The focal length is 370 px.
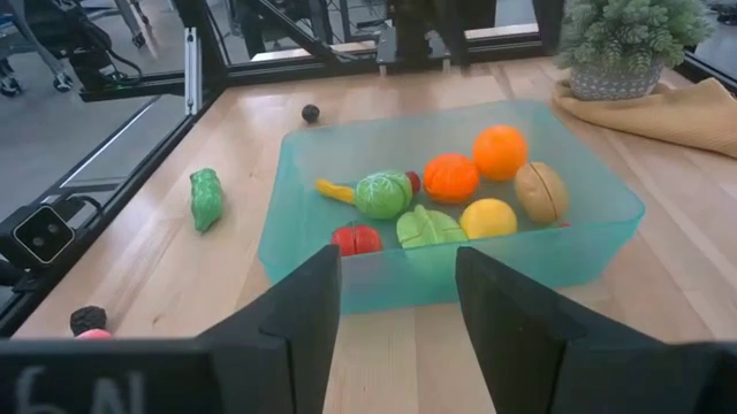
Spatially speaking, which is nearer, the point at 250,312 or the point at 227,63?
the point at 250,312

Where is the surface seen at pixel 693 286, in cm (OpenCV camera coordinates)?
(23.1, 5.9, 26.1)

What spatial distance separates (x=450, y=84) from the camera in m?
0.577

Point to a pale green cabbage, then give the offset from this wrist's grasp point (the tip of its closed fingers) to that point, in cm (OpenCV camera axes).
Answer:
(382, 194), offset (0.3, -2.7, 21.9)

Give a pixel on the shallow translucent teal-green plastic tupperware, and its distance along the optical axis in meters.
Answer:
(599, 231), 0.231 meters

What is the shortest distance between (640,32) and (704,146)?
132mm

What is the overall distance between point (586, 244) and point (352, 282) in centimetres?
15.3

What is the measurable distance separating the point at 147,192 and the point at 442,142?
1.158 feet

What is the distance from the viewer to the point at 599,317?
64mm

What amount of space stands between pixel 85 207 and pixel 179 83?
0.370 m

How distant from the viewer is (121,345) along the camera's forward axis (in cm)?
3.5

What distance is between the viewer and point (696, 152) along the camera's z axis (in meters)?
0.377

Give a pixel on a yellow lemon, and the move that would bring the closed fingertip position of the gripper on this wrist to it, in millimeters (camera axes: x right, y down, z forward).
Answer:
(489,216), offset (84, -9, 180)

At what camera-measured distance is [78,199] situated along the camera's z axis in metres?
0.395

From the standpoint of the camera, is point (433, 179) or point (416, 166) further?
point (416, 166)

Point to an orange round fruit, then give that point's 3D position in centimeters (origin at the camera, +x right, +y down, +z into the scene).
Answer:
(501,151), at (12.4, -4.9, 34.5)

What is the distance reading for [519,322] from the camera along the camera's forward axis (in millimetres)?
73

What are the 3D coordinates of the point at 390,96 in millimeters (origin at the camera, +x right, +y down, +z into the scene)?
(36, -166, 571)

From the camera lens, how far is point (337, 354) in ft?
0.830

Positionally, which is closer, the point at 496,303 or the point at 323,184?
the point at 496,303

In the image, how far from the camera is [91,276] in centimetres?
34.5

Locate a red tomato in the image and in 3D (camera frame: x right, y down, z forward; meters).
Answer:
(355, 237), at (-0.009, 0.025, 0.284)
